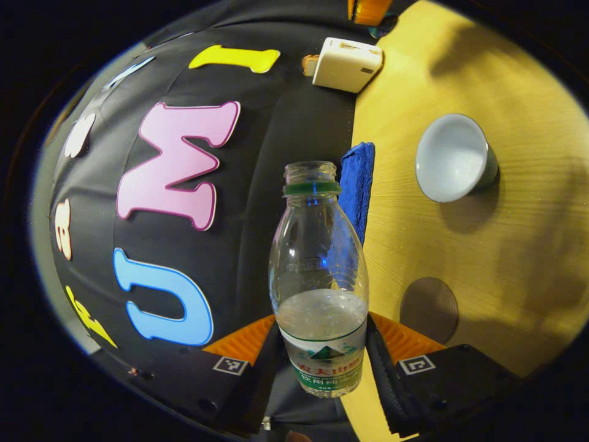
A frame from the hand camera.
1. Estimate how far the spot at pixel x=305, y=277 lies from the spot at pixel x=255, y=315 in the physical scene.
Measured point to point, the spot at pixel x=255, y=315 and the spot at pixel x=305, y=277 are 44.4 centimetres apart.
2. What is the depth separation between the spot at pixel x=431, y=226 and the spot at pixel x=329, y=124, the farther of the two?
The spot at pixel x=329, y=124 is more remote from the camera than the spot at pixel x=431, y=226 by 27.4 centimetres.
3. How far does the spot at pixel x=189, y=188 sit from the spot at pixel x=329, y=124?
From the spot at pixel x=329, y=124 to the spot at pixel x=189, y=188 it is 38.4 centimetres.
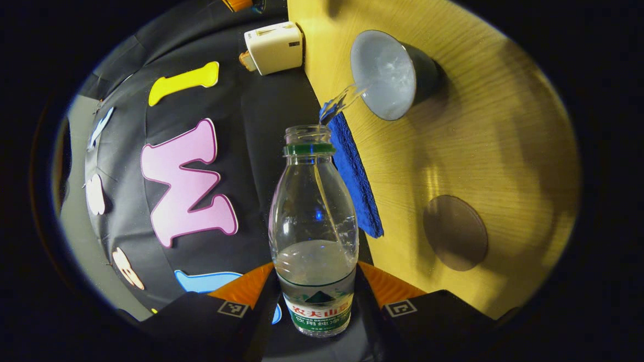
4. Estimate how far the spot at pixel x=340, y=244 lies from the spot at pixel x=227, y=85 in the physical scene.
Measured point to point, the spot at pixel x=227, y=85 and the spot at pixel x=340, y=244 are 56.7 centimetres apart.
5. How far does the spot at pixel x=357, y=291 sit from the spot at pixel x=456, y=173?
From the spot at pixel x=456, y=173 to the spot at pixel x=357, y=291 it is 13.3 centimetres.
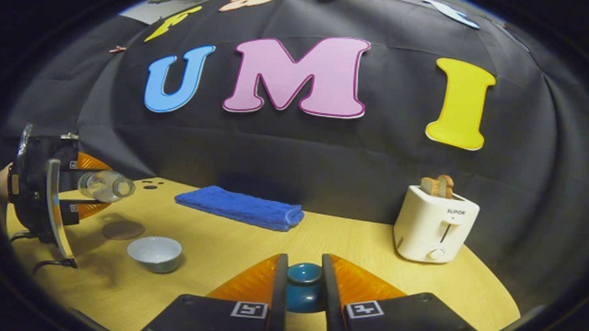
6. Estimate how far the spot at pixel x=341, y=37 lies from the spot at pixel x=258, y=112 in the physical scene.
Measured point to point, the spot at pixel x=258, y=112 and the spot at pixel x=341, y=37 are 33.8 centimetres apart.
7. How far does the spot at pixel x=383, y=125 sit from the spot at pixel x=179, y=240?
From the spot at pixel x=179, y=240 to the spot at pixel x=383, y=125 it is 53.7 centimetres.
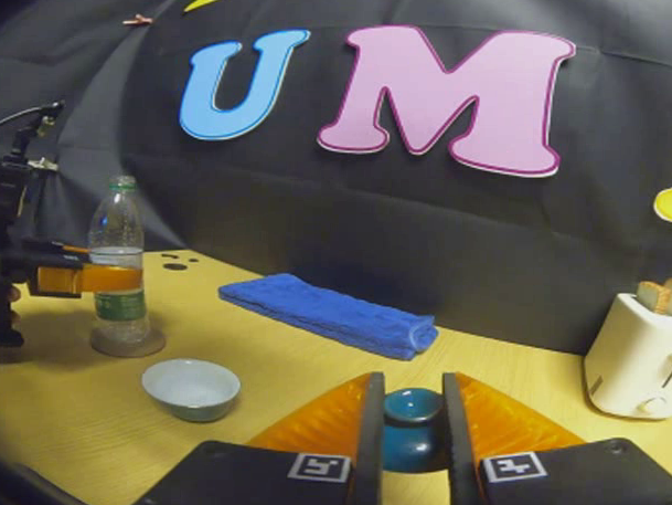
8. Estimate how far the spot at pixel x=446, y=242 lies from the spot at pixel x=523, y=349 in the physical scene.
Measured point to point, the spot at pixel x=523, y=349 and the spot at pixel x=446, y=242 are 24.1 centimetres apart.
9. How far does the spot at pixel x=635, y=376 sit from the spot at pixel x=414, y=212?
From the spot at pixel x=414, y=212 to the spot at pixel x=635, y=376 it is 41.3 centimetres.
